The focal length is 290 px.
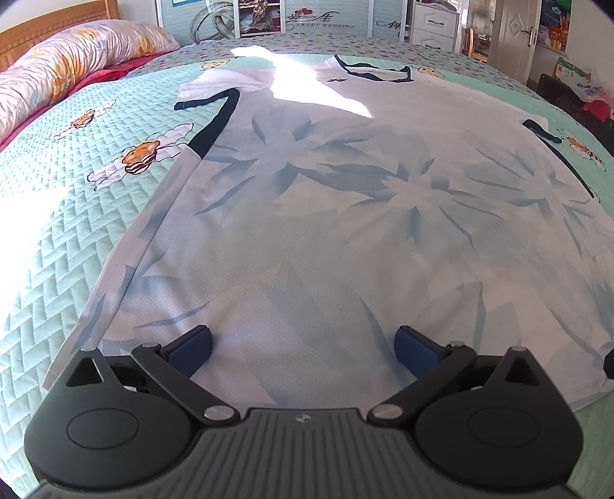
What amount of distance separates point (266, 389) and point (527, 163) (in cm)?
38.1

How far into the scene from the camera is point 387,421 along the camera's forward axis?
0.183 feet

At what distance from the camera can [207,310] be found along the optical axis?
0.149 meters

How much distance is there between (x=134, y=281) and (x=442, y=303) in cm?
19.0

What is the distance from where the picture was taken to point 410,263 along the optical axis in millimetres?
165

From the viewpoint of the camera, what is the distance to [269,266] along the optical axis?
0.543ft

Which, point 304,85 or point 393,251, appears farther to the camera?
point 304,85

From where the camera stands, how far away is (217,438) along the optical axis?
0.162 feet

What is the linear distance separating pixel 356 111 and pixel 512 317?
0.991 feet

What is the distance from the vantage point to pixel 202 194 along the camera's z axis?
0.712ft

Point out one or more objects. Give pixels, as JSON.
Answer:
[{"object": "floral pillow", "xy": [77, 61]}]

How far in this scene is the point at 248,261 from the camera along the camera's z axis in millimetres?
169

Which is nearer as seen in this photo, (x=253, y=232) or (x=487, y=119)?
(x=253, y=232)

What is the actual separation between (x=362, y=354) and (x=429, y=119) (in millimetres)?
333

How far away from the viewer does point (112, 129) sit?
35.9cm

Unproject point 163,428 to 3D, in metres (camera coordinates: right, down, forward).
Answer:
(-0.031, 0.037, 0.049)

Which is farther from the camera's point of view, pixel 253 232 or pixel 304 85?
pixel 304 85

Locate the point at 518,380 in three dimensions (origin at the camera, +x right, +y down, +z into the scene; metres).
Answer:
(0.071, 0.040, 0.068)
